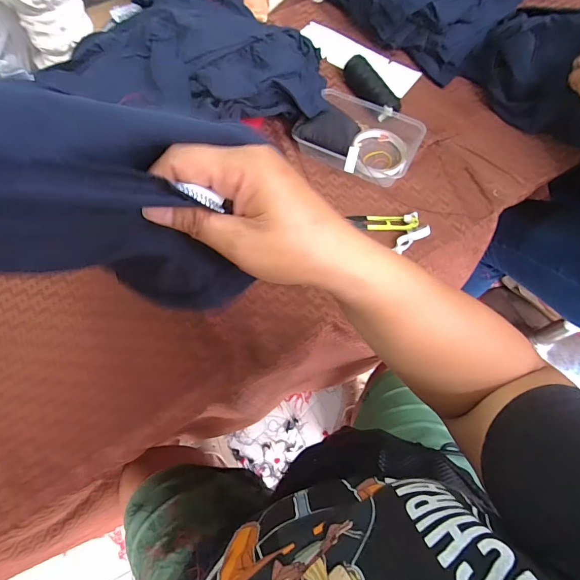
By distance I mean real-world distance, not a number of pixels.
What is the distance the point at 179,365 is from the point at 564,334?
109.0 cm

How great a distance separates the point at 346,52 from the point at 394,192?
0.313 meters

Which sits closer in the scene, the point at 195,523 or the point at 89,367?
the point at 89,367

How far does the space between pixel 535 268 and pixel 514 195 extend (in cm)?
19.3

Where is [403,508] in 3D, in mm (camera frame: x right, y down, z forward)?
(70, 135, 225)

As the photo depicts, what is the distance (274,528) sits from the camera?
318 mm

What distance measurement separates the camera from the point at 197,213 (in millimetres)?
194

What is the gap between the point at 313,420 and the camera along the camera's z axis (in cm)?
102.7

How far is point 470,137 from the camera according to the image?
1.904 feet

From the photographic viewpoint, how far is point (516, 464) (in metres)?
0.218

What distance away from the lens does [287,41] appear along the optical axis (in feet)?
1.791

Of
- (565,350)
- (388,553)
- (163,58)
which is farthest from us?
(565,350)

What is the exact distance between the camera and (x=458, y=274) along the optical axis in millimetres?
557

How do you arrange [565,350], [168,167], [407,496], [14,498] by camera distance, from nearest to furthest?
[168,167] → [407,496] → [14,498] → [565,350]

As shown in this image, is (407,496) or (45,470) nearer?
(407,496)

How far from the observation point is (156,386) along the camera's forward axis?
38.9cm

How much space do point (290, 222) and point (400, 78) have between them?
59.2 centimetres

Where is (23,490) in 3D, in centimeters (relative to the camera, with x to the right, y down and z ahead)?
(-26.4, 19.9, 36.1)

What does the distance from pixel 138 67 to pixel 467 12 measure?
0.549 meters

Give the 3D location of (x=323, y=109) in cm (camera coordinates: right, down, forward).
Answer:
(4.7, -25.7, 52.3)

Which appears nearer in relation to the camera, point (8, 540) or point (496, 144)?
point (8, 540)

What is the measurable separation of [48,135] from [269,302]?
30.9 centimetres

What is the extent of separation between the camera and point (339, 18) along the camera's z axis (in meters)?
0.698
